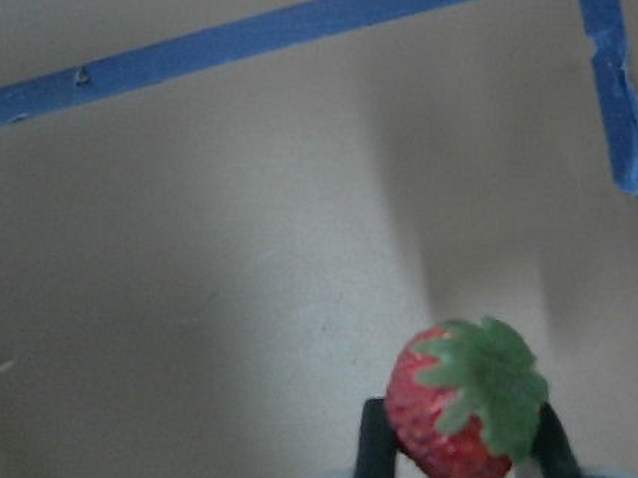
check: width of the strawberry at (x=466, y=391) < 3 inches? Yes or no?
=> yes
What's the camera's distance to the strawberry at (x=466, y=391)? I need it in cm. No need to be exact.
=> 13 centimetres
